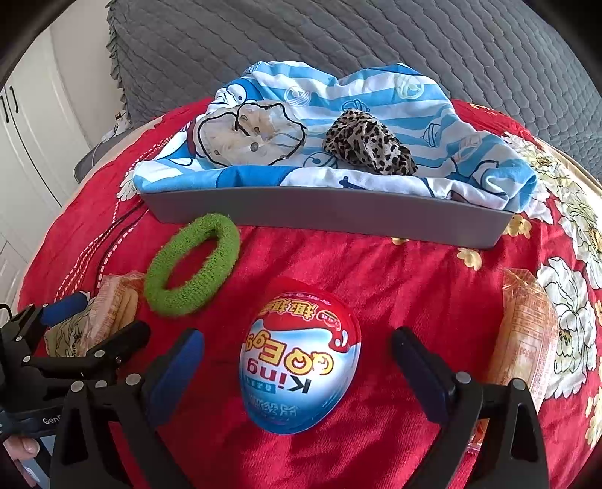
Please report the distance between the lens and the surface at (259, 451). Around 8.4 centimetres.
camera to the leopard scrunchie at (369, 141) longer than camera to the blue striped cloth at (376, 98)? No.
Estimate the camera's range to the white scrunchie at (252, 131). Around 20.2 centimetres.
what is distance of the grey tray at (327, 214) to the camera Around 14.5 centimetres.
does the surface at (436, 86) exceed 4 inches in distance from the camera Yes.
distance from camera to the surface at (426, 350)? Around 8.1 centimetres.
